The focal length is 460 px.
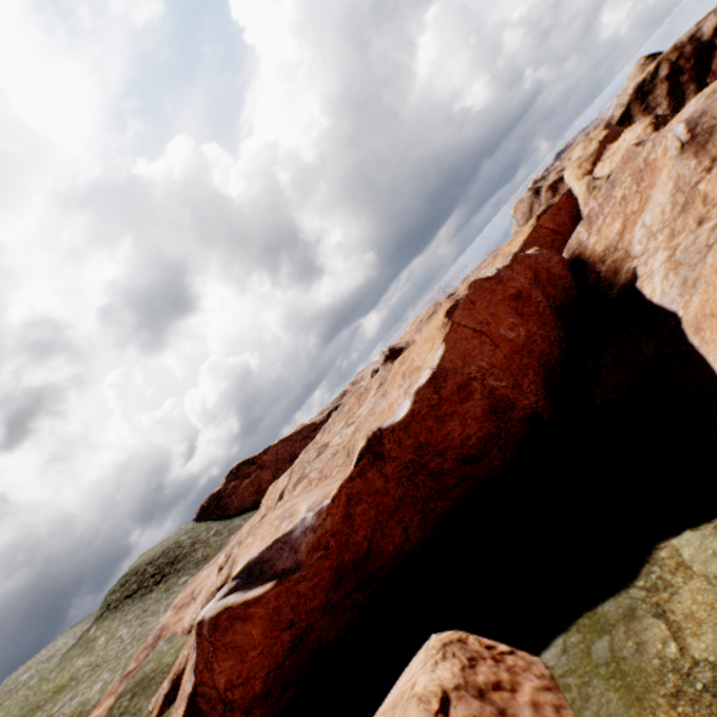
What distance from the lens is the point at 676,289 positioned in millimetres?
23889

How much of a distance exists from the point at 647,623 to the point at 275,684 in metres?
14.8

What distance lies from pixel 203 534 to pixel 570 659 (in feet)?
175

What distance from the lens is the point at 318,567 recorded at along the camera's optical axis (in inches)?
781

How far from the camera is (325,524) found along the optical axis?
2016 cm

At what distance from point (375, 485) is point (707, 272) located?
17.4 meters

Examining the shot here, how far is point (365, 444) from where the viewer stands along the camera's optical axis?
2181 centimetres

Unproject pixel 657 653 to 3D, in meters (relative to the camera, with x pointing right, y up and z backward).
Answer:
(7.71, -7.69, -12.10)

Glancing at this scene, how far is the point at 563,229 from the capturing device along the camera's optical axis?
169 feet

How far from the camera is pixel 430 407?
73.8ft

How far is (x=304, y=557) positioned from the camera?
65.5 ft

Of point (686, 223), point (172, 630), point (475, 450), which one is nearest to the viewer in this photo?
point (475, 450)

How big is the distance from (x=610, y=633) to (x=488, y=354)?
1451cm

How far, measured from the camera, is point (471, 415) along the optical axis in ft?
77.1

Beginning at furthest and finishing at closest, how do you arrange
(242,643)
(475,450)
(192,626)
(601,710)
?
(192,626) → (475,450) → (242,643) → (601,710)

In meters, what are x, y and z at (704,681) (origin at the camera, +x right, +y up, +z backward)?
(8.00, -7.56, -10.88)

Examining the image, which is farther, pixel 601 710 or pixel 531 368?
pixel 531 368

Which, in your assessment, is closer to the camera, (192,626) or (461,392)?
(461,392)

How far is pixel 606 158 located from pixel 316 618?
2040 inches

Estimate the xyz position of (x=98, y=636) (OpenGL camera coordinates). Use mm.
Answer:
(-29377, -31369, -47692)

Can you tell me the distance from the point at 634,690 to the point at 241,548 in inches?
704

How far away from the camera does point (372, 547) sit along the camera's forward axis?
21.7 m
